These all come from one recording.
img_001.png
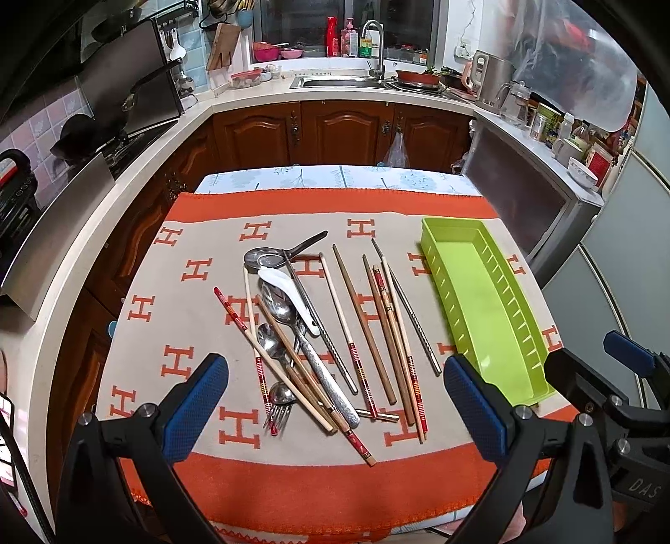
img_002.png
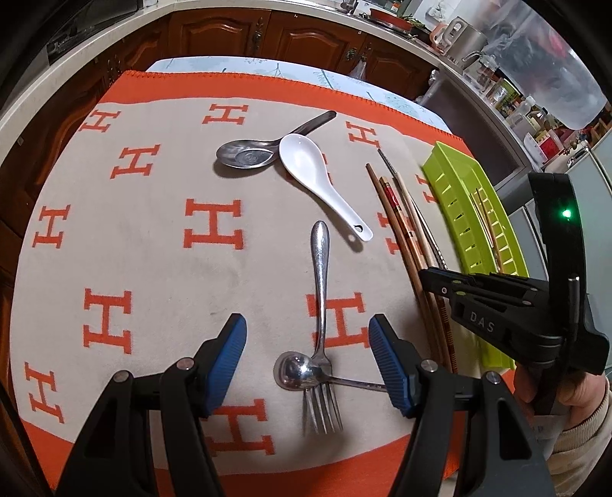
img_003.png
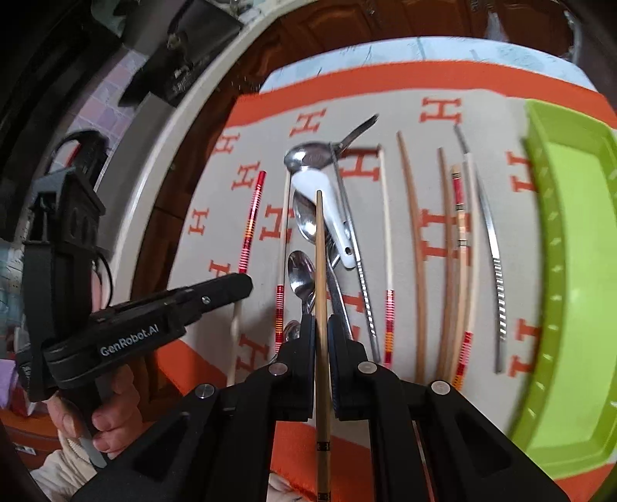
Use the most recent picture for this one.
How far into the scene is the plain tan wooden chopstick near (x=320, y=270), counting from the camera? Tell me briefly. About 14.5 centimetres from the camera.
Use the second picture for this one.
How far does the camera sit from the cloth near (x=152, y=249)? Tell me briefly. Depth: 14.7 centimetres.
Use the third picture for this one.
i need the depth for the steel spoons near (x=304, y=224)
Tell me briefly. I'd say 22.1 centimetres.
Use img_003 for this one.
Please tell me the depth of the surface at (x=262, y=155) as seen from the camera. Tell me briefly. 30.8 centimetres from the camera.
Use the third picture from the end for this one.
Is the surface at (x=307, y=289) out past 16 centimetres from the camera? Yes
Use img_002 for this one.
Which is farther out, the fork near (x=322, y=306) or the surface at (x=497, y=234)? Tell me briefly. The surface at (x=497, y=234), it's more distant.
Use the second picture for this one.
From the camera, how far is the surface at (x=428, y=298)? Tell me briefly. Around 19.6 centimetres.
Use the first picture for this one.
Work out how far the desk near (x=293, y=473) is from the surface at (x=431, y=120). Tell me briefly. That's roughly 118.2 centimetres.
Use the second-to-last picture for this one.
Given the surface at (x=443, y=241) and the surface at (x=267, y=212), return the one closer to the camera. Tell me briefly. That would be the surface at (x=267, y=212).
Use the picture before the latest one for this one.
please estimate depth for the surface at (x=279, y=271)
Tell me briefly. The surface at (x=279, y=271) sits about 17.0 centimetres away.
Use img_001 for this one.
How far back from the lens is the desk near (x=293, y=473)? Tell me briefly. The depth is 20.3 centimetres.
